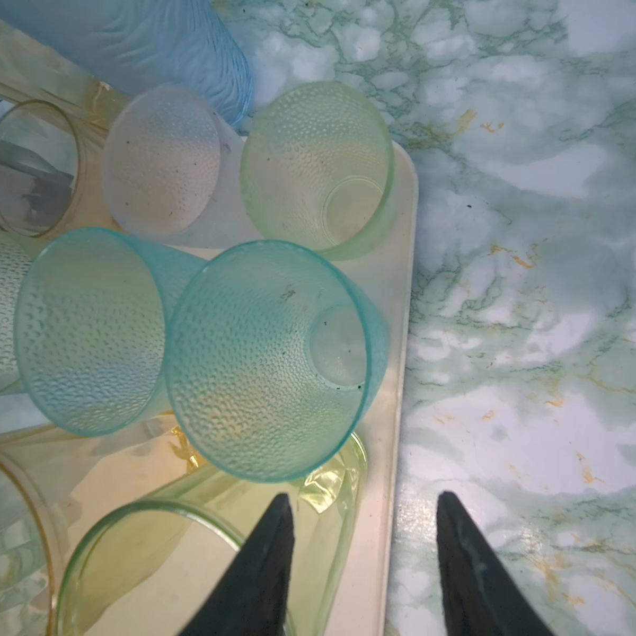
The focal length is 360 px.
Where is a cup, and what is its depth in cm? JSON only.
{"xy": [318, 135], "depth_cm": 16.0}
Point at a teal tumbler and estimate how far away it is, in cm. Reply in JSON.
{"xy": [103, 285], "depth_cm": 14.4}
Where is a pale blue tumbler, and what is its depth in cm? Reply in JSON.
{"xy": [145, 45], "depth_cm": 17.5}
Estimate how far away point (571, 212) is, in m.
0.211
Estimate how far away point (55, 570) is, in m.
0.113
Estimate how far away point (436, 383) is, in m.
0.226
